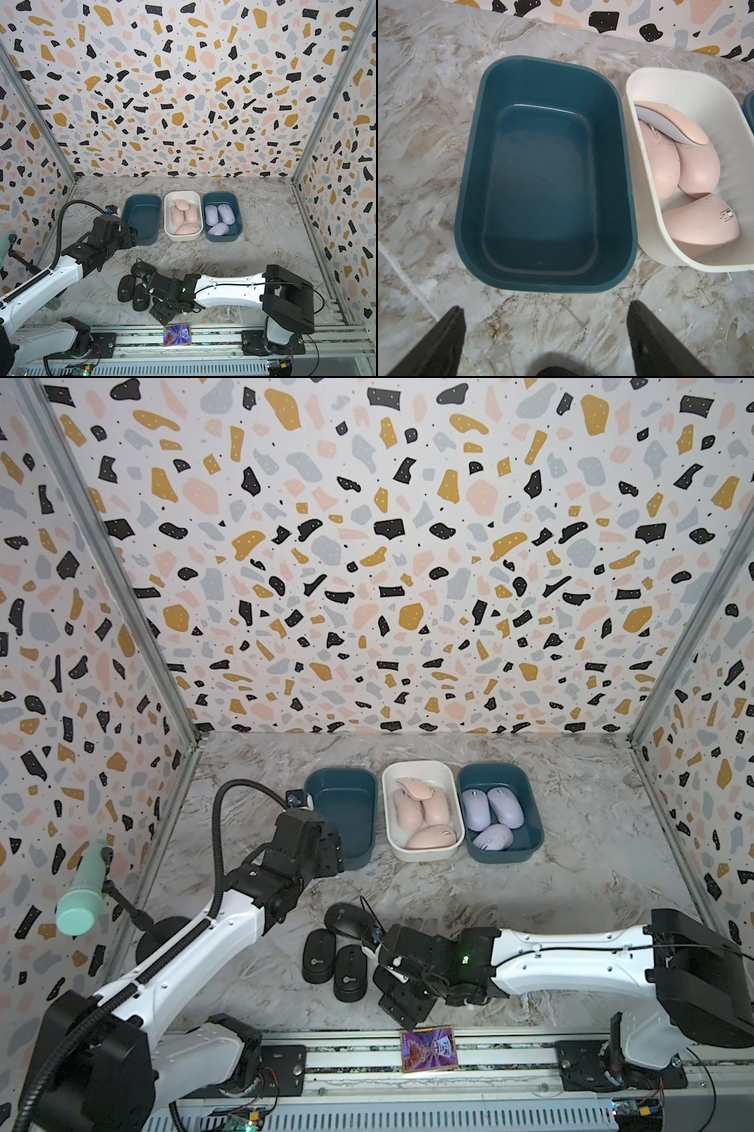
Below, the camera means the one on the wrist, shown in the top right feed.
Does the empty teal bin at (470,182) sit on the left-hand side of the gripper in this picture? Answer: yes
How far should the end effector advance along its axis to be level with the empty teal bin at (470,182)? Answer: 4.6 inches
